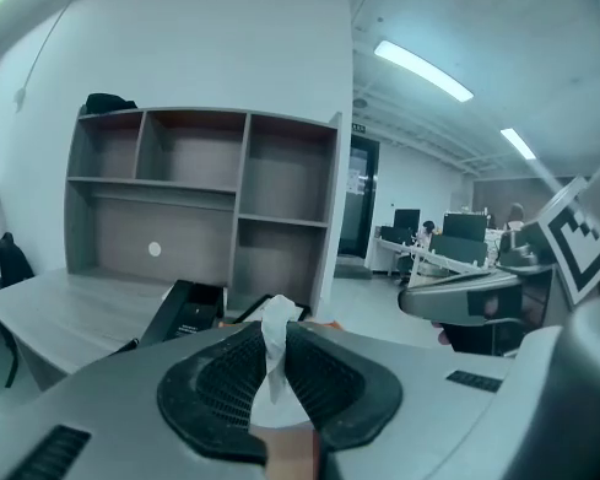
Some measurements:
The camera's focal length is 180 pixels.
the white crumpled tissue at (275, 344) depth value (cm)	10
the spot at (207, 258) distance from viewpoint (cm)	58
measured distance the spot at (383, 152) to the white crumpled tissue at (275, 344) (cm)	408
distance from camera to the spot at (416, 249) (cm)	248
the spot at (239, 84) depth (from camera) (cm)	49
range to the spot at (383, 152) (cm)	336
